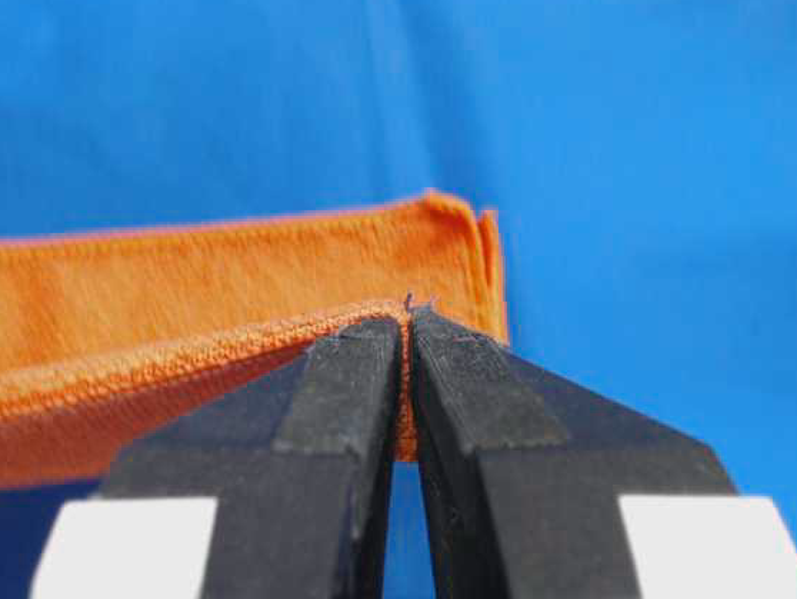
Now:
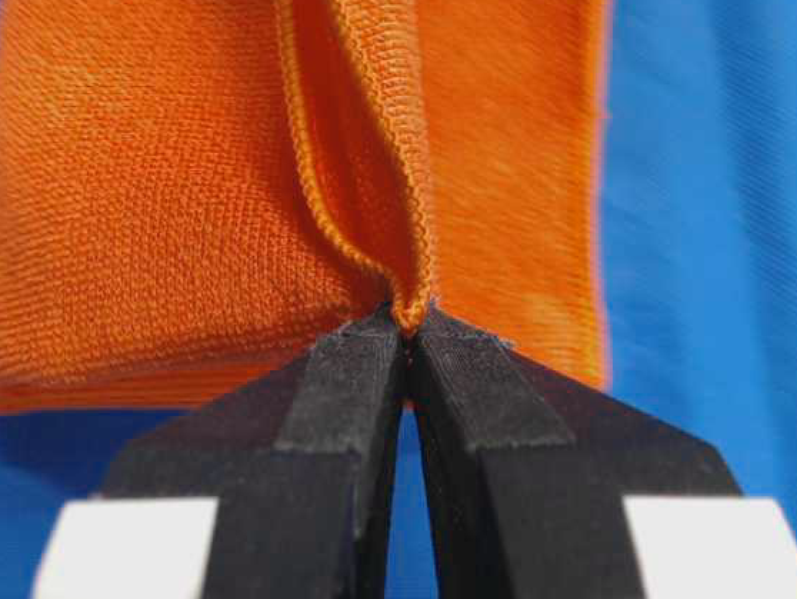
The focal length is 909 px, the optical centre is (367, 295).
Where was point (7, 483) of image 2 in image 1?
out of view
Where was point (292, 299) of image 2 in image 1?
out of view
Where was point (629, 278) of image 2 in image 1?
out of view
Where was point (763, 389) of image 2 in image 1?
out of view
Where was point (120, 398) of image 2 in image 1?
out of view
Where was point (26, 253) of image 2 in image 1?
out of view
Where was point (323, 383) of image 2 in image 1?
on the gripper
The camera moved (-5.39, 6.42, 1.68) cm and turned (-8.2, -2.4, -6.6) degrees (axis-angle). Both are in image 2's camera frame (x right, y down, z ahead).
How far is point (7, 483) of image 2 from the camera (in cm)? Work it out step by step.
Same point in image 1: out of view, so can't triangulate
Depth by eye ≈ 20.4 cm
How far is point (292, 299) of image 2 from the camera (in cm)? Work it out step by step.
Same point in image 1: out of view, so can't triangulate
Depth by eye ≈ 16.9 cm
